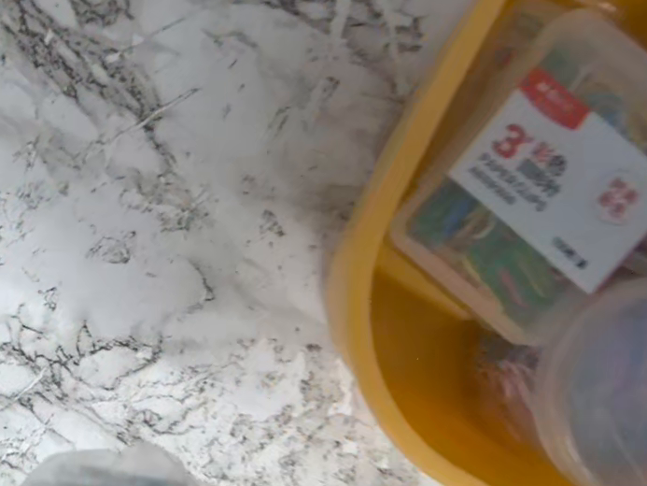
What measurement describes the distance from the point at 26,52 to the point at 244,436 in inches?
6.05

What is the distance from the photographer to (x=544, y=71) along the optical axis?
205 mm

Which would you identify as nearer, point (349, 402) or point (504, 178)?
point (504, 178)

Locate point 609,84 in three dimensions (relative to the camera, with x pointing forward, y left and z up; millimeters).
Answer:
(210, -68, 37)

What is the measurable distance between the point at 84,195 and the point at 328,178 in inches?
3.44

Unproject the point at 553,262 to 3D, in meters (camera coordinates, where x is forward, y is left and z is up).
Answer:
(0.204, -0.056, -0.006)

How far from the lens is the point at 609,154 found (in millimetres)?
209

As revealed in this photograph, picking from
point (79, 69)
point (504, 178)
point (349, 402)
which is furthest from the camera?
point (349, 402)

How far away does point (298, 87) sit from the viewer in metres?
0.243

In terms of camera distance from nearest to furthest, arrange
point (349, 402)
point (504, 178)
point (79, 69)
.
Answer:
point (504, 178) < point (79, 69) < point (349, 402)

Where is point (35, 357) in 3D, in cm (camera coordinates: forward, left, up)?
(21.1, 10.3, -3.8)

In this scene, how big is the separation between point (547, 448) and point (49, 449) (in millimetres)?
156

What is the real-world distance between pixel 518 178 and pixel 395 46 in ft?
0.247

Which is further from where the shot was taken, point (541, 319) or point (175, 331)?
point (175, 331)

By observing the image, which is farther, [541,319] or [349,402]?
[349,402]

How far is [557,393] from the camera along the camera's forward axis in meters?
0.205

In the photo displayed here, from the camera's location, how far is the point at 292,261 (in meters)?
0.238

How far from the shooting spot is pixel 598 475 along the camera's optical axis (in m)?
0.205

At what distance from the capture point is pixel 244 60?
238mm

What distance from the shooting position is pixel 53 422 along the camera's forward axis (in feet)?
0.693

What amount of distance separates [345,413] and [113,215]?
0.108 meters

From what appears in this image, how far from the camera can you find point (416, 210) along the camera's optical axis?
0.641 feet

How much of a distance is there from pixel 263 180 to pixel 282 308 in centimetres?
4.3
